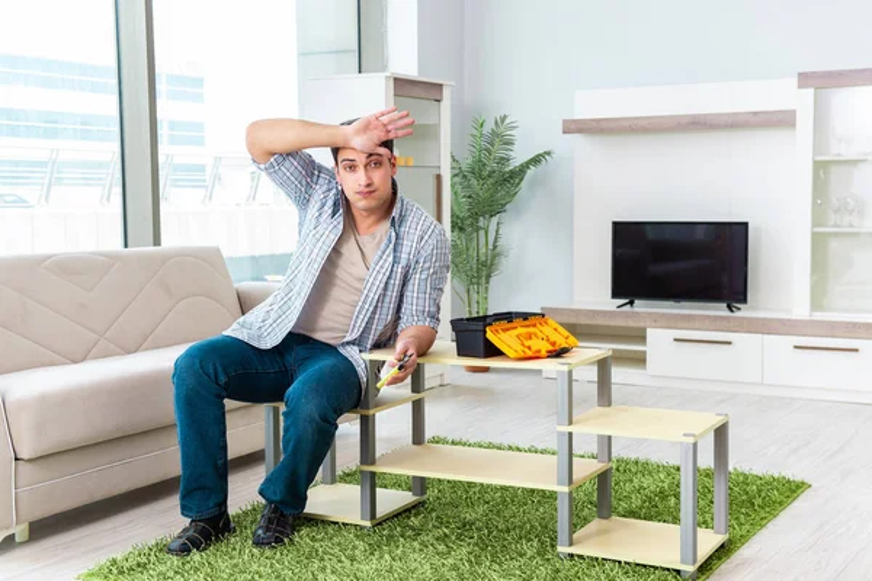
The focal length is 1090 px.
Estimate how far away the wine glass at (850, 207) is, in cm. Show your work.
Opposite edges: (849, 192), (850, 227)
Real size ≈ 17.8 cm
Apparent size = √((850 − 849)² + (227 − 192)²) = 35 px
Distance = focal length × real size / apparent size = 1090 × 17.8 / 35 = 554.3 cm
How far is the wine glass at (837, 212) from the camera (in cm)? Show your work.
Opposite edges: (836, 197), (836, 227)
Real size ≈ 15.4 cm
Apparent size = 227 − 197 = 30 px
Distance = focal length × real size / apparent size = 1090 × 15.4 / 30 = 559.5 cm
